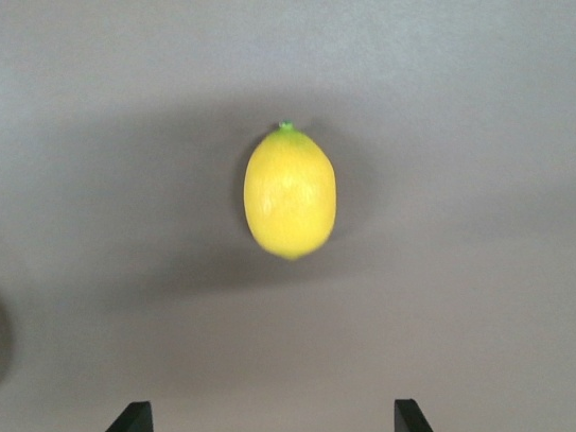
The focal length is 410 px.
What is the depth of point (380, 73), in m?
0.282
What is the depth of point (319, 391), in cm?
39.2
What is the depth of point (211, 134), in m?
0.298
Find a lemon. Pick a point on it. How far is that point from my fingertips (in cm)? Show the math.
Where the fingertips would meet: pixel (274, 406), depth ≈ 16.4 cm
Lemon: pixel (291, 188), depth ≈ 25.5 cm
Forward = object depth - fingertip depth = 25.5 - 16.4 = 9.1 cm
Right of the fingertips ≈ 0.4 cm
Down from the fingertips ≈ -10.2 cm
Distance = sqrt(forward^2 + right^2 + down^2) = sqrt(9.1^2 + 0.4^2 + (-10.2)^2) = 13.7 cm
